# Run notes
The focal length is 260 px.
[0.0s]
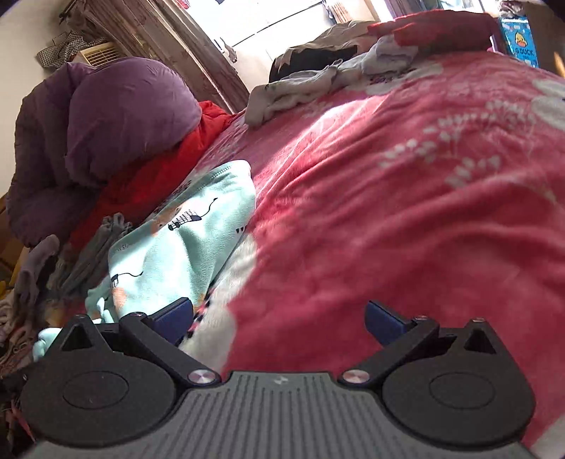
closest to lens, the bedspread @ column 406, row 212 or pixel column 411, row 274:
Pixel column 411, row 274.
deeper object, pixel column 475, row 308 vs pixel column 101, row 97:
Pixel column 101, row 97.
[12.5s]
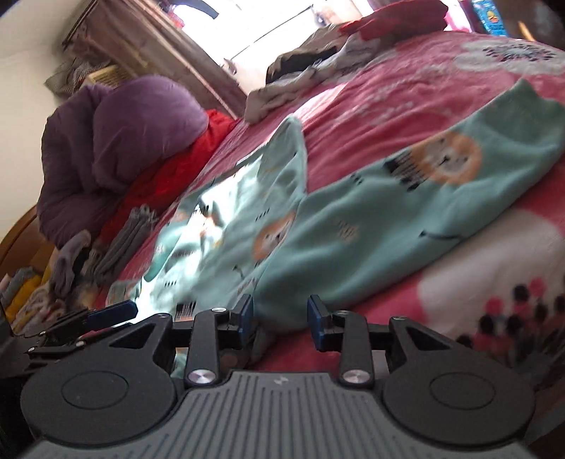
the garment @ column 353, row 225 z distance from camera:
18.2 cm.
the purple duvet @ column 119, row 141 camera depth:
66.7 cm.
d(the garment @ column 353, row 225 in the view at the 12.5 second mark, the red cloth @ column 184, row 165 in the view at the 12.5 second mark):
74.2 cm.
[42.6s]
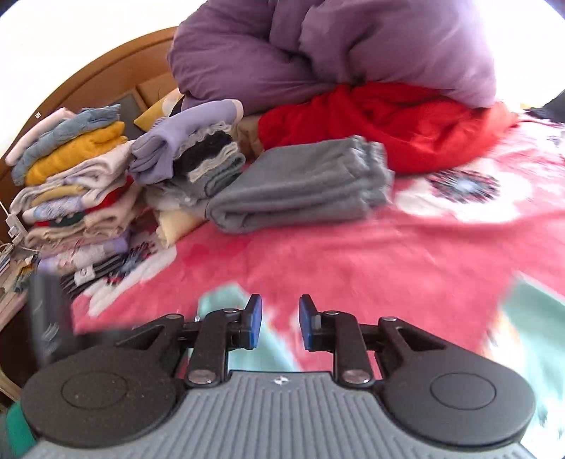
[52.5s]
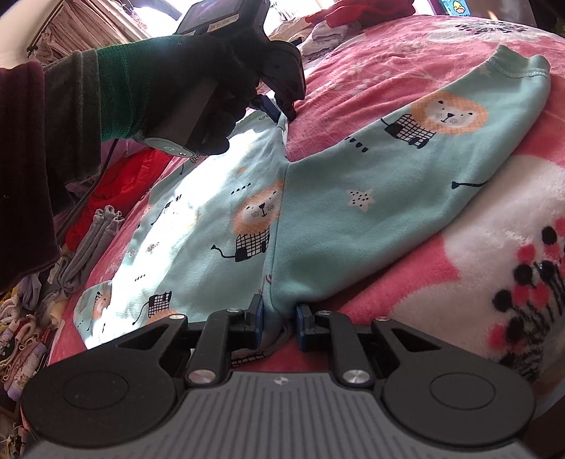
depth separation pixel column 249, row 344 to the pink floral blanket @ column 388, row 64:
18.1 cm.
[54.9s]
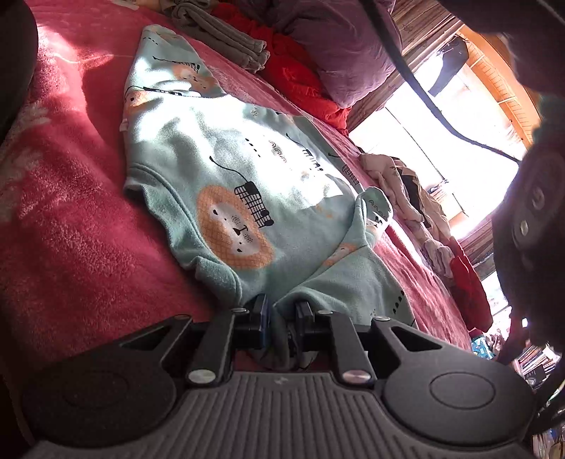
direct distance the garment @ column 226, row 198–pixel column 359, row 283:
11.0 cm.
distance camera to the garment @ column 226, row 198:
18.4 cm.
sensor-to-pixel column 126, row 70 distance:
19.0 cm.
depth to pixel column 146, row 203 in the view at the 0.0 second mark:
61.2 cm.
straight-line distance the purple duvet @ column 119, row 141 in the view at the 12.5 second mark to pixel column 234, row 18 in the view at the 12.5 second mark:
315.9 cm.
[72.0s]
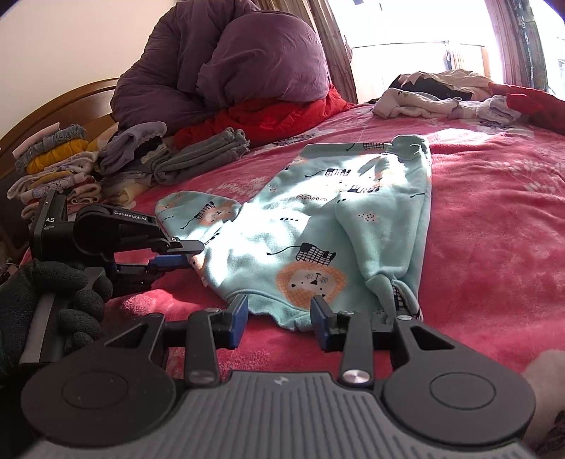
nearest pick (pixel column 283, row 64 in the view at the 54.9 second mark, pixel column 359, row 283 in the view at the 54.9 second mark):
Pixel column 359, row 283 in the view at the 54.9 second mark.
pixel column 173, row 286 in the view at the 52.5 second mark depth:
24.0 cm.
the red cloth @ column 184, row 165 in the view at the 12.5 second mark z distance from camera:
79.1 cm.
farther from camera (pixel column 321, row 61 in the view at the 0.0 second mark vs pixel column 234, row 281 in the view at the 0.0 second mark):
Pixel column 321, row 61 in the view at the 0.0 second mark.
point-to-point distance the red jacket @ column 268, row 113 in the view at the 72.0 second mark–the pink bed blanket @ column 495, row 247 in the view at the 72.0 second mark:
71.2 cm.
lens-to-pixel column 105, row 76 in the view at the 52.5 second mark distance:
11.0 cm.
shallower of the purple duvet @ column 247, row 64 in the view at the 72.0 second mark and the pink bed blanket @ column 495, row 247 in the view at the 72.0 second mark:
The pink bed blanket.
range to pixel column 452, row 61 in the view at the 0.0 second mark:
35.1 cm.
